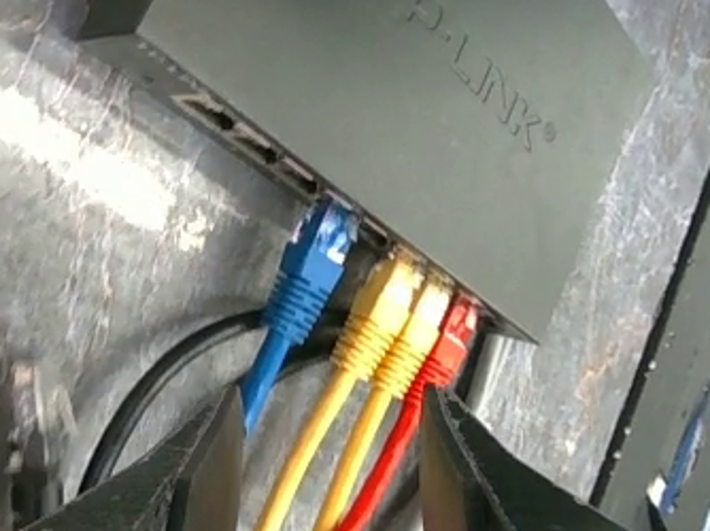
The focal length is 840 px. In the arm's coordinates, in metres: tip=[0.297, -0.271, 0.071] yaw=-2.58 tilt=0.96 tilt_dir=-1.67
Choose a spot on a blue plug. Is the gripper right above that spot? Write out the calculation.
Blue plug: at (319, 249)
Where the gripper would land: (150, 347)
Error right in the image ≈ 0.034 m
Error up in the image ≈ 0.022 m
Image right, in the arm's axes = (cos(yaw), sin(yaw)) = (cos(-2.58), sin(-2.58)) = (-0.846, -0.533)
Image up, in the arm's axes = (-sin(yaw), cos(yaw)) = (0.533, -0.846)
Move = error right · image right + error up · image up = 0.034 · (-0.846, -0.533) + 0.022 · (0.533, -0.846) = (-0.017, -0.037) m
Target = tip + move = (0.297, -0.271) + (-0.017, -0.037) = (0.280, -0.308) m
Distance to move = √((-0.017)² + (-0.037)²) = 0.041 m
Lined up (within 0.02 m)? 0.041 ≥ 0.02, so no
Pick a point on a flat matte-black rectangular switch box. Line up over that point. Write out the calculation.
Flat matte-black rectangular switch box: at (368, 47)
Where the gripper would land: (150, 347)
Error right in the image ≈ 0.042 m
Error up in the image ≈ 0.068 m
Image right, in the arm's axes = (cos(yaw), sin(yaw)) = (cos(-2.58), sin(-2.58)) = (-0.846, -0.533)
Image up, in the arm's axes = (-sin(yaw), cos(yaw)) = (0.533, -0.846)
Move = error right · image right + error up · image up = 0.042 · (-0.846, -0.533) + 0.068 · (0.533, -0.846) = (0.001, -0.080) m
Target = tip + move = (0.297, -0.271) + (0.001, -0.080) = (0.298, -0.351) m
Distance to move = √(0.001² + (-0.080)²) = 0.080 m
Lined up to begin with (within 0.02 m)? 0.080 ≥ 0.02, so no
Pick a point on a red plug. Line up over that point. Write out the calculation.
Red plug: at (458, 345)
Where the gripper would land: (150, 347)
Error right in the image ≈ 0.088 m
Error up in the image ≈ -0.010 m
Image right, in the arm's axes = (cos(yaw), sin(yaw)) = (cos(-2.58), sin(-2.58)) = (-0.846, -0.533)
Image up, in the arm's axes = (-sin(yaw), cos(yaw)) = (0.533, -0.846)
Move = error right · image right + error up · image up = 0.088 · (-0.846, -0.533) + (-0.010) · (0.533, -0.846) = (-0.080, -0.038) m
Target = tip + move = (0.297, -0.271) + (-0.080, -0.038) = (0.217, -0.309) m
Distance to move = √((-0.080)² + (-0.038)²) = 0.089 m
Lined up to begin with (within 0.02 m)? 0.089 ≥ 0.02, so no
